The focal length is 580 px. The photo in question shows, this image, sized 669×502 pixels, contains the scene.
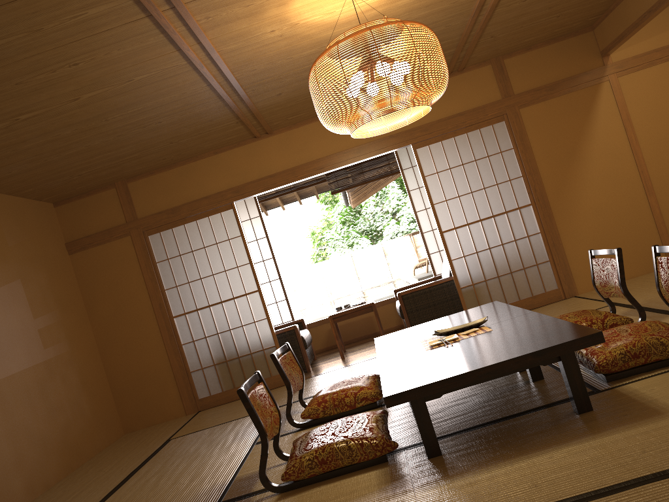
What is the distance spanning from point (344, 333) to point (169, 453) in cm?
345

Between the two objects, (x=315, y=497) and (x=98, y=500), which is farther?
(x=98, y=500)

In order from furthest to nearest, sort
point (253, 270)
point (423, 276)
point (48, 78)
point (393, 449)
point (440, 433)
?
point (423, 276) > point (253, 270) > point (48, 78) > point (440, 433) > point (393, 449)

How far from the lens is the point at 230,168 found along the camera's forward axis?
233 inches

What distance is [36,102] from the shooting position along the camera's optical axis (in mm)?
3579

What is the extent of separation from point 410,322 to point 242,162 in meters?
2.42

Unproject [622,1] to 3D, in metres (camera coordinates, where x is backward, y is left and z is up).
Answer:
(-5.09, -2.53, 2.29)

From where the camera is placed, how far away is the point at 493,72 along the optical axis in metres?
5.79

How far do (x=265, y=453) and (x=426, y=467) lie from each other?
788 mm

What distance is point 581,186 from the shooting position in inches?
226

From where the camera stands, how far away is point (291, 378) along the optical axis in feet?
13.6

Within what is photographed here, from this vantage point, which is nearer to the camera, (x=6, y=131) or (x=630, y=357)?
(x=630, y=357)

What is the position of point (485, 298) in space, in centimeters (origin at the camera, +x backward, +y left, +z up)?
(-851, -221, -53)

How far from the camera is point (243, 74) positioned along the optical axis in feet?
13.7

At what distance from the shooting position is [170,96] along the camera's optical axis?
415 cm

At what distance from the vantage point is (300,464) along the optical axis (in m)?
2.78

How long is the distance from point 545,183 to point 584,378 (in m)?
3.09

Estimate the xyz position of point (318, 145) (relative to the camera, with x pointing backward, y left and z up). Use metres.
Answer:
(-5.87, 0.16, 1.19)

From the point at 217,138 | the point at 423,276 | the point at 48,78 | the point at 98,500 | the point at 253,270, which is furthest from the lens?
the point at 423,276

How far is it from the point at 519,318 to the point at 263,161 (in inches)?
132

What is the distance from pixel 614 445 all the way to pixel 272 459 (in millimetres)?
1946

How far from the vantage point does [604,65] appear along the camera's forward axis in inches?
225
